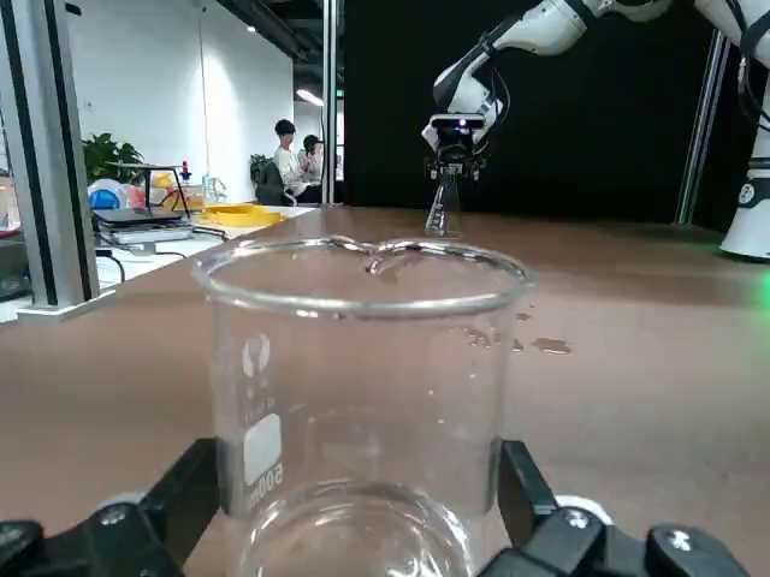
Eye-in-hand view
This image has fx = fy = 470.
tool tip to the liquid seen at 345,528, distance please
A rough figure will do. Answer in a sentence. The liquid seen at 345,528 sits 3 centimetres from the gripper's fingertips.
